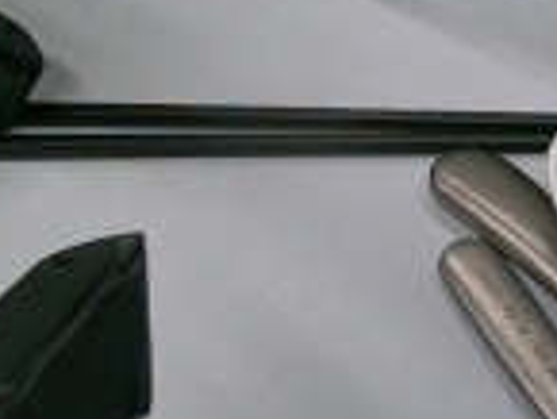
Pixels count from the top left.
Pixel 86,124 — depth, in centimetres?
21.6 centimetres.

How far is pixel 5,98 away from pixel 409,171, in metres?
0.100 metres.

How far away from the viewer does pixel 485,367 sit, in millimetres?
150 millimetres.

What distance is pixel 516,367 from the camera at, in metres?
0.146 metres.

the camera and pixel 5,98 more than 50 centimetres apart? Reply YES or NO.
NO.

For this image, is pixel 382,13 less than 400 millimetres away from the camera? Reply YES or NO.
YES.

